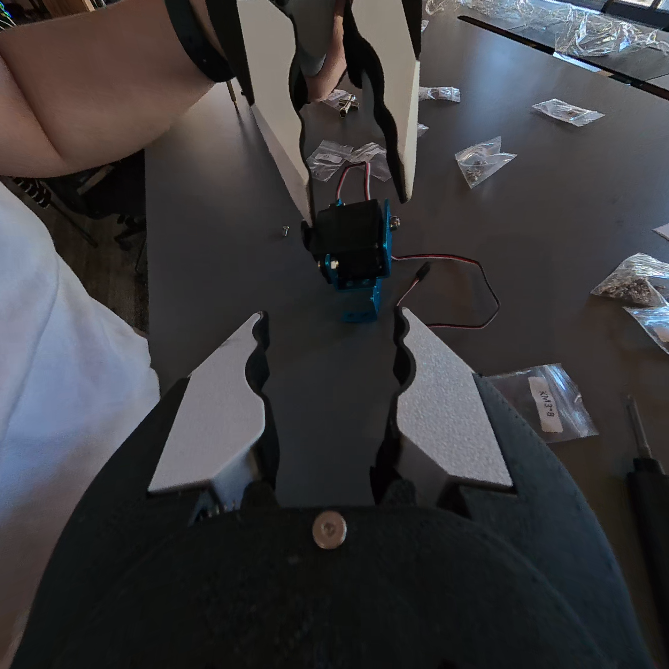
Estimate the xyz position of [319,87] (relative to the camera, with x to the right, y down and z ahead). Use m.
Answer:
(-0.010, -0.167, 0.190)

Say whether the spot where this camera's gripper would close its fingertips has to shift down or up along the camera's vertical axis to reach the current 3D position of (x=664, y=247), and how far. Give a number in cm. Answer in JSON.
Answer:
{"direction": "up", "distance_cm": 5.2}

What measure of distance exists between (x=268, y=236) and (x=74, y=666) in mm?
254

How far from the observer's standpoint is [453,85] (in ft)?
1.25

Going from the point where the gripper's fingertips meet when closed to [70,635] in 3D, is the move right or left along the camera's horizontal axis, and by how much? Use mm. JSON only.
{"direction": "left", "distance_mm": 38}

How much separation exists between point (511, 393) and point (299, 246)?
0.19 meters

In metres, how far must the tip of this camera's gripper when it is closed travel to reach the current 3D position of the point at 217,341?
0.10

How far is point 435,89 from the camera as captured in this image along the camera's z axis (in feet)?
1.21

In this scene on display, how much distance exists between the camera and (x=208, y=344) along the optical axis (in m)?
0.20

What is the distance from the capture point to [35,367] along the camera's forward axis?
0.377ft

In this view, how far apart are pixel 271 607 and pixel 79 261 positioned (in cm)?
255.5

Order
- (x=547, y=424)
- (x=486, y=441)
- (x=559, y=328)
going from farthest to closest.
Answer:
(x=559, y=328) > (x=547, y=424) > (x=486, y=441)

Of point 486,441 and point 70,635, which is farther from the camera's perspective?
point 486,441

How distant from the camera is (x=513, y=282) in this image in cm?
20.5

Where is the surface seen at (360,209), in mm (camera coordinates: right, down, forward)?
(15, -74, 165)

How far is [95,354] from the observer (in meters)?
0.14

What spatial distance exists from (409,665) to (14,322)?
173mm

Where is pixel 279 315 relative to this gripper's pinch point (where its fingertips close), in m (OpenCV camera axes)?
(-0.039, -0.001, 0.054)

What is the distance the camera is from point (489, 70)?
0.40 metres

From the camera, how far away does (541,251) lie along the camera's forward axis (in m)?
0.22

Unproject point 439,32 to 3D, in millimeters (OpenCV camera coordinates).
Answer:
(185, -529, 492)

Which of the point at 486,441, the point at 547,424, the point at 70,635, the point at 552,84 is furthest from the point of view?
the point at 552,84

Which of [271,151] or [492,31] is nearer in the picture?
[271,151]

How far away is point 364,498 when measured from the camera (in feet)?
0.47

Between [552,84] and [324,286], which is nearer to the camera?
[324,286]

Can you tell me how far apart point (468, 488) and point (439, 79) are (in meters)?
0.53

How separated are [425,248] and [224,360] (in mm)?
191
